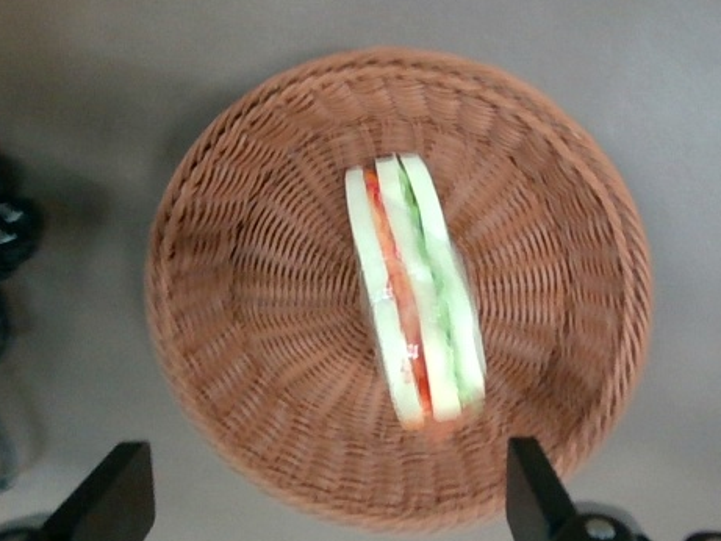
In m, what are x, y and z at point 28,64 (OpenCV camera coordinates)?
(-0.208, -0.130, 0.394)

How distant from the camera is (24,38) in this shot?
390mm

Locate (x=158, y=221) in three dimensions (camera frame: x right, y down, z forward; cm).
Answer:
(-11.3, -2.8, 35.1)

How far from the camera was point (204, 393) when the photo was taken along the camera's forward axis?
39.2 cm

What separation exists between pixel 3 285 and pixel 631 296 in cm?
41.0

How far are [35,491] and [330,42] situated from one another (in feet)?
1.305

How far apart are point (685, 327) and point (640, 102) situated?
5.86 inches

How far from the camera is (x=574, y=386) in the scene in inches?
14.49

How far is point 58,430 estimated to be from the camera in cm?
46.6

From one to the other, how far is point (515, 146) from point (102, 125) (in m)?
0.261

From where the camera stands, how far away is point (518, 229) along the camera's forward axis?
36.6cm

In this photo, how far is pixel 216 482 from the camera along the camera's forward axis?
460 mm

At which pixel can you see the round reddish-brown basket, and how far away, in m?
(252,335), 0.412 m

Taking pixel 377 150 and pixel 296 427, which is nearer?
pixel 377 150

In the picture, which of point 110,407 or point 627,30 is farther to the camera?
point 110,407

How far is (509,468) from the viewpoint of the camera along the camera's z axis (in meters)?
0.142

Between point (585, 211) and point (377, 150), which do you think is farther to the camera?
point (377, 150)

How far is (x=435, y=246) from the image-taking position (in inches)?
12.52

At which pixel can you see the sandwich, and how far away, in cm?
(415, 294), 30.4 cm
